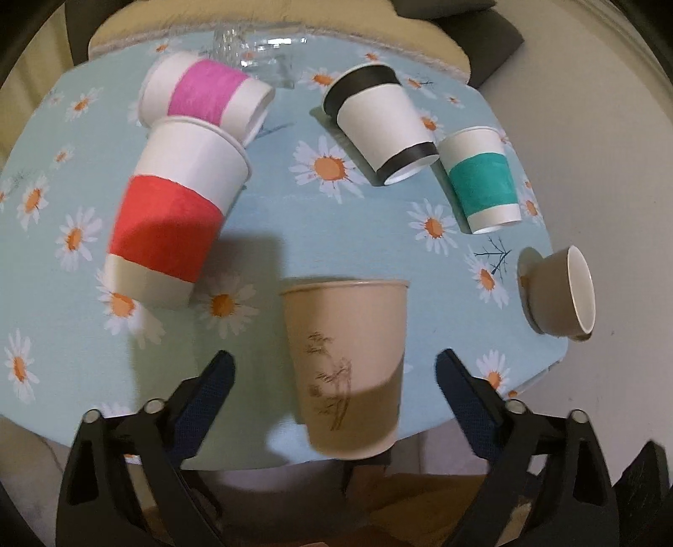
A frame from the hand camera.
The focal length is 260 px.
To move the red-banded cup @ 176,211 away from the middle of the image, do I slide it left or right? left
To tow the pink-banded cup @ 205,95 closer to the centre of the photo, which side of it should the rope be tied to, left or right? right
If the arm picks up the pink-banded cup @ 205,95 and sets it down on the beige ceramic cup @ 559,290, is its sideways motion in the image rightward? yes
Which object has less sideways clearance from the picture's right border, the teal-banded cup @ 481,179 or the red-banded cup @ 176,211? the teal-banded cup
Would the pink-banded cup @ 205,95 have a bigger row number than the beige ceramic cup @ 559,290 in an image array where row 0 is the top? no
